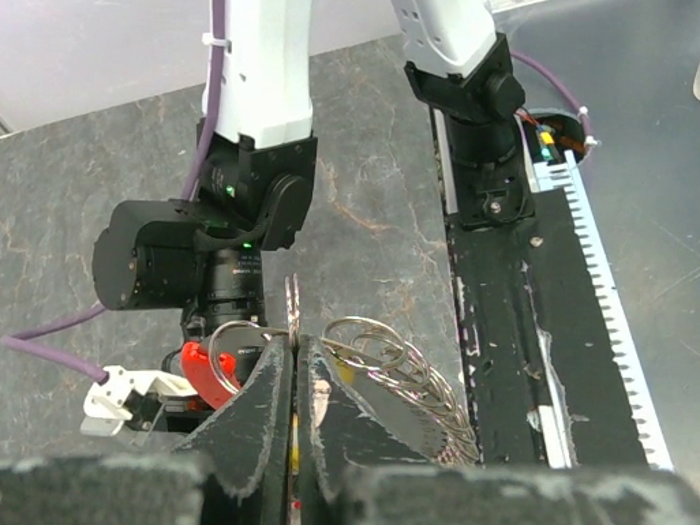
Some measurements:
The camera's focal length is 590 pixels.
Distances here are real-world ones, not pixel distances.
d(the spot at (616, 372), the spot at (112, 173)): 65 cm.
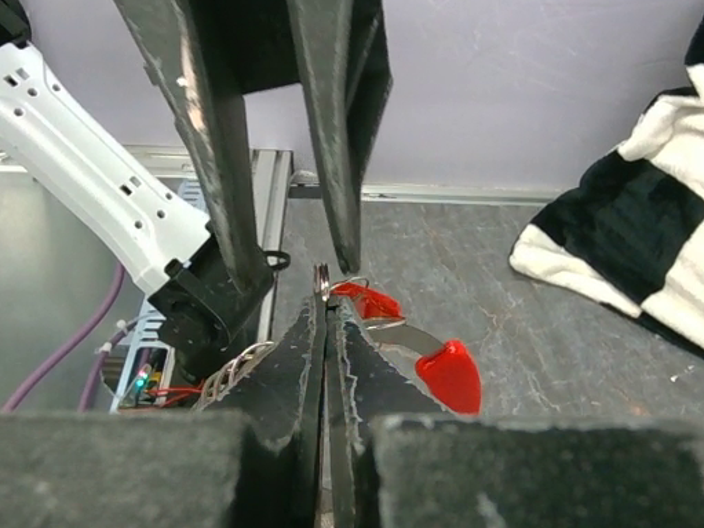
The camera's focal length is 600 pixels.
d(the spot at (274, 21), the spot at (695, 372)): 55 cm.
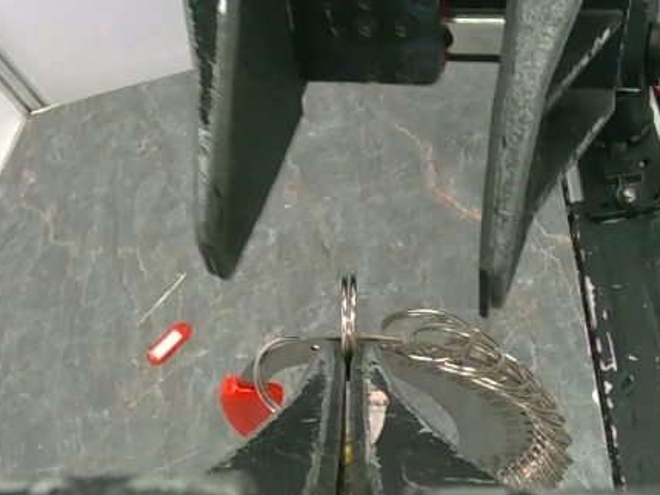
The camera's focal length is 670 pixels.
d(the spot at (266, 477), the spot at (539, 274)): 49 cm.
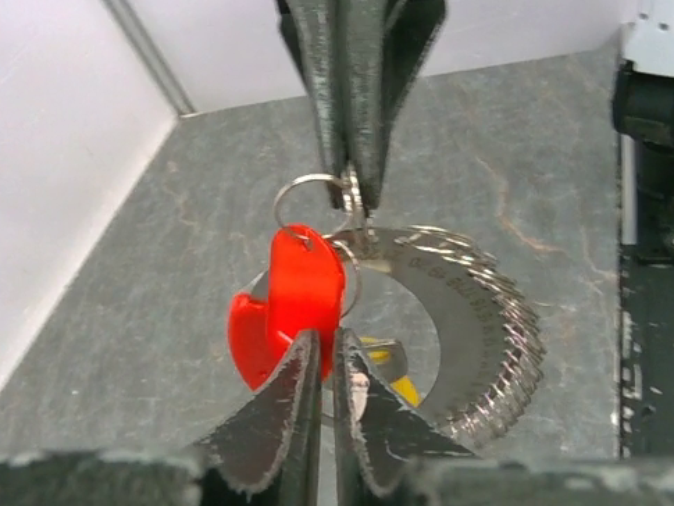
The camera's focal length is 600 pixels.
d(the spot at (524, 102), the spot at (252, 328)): 67 cm.
